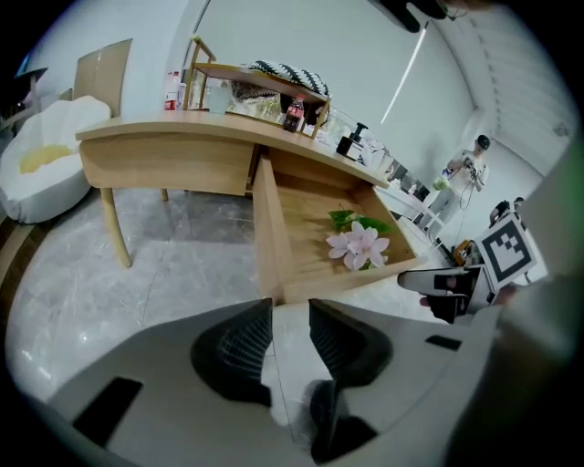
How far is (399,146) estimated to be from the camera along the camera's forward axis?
1198 millimetres

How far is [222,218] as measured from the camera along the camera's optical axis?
0.64 meters

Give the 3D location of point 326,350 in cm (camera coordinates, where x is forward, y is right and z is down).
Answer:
(7.6, 2.4, 8.1)

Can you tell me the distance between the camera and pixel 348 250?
0.23 metres

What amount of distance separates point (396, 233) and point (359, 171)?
0.18 metres

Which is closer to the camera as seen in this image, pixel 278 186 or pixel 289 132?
pixel 278 186

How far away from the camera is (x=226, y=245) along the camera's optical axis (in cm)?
54.6

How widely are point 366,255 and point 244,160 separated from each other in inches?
11.15

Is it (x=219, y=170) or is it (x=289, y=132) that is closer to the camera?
(x=219, y=170)

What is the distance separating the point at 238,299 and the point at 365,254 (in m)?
0.41

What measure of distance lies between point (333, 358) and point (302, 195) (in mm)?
311

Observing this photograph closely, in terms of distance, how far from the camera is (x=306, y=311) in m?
0.46

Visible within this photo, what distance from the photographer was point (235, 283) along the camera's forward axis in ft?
1.49

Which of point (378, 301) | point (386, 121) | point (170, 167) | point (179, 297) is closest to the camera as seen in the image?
point (170, 167)

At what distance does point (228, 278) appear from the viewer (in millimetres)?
457

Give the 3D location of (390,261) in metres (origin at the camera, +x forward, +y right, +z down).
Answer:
(0.319, 0.262, 0.075)

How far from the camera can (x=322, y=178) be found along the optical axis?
14.92 inches

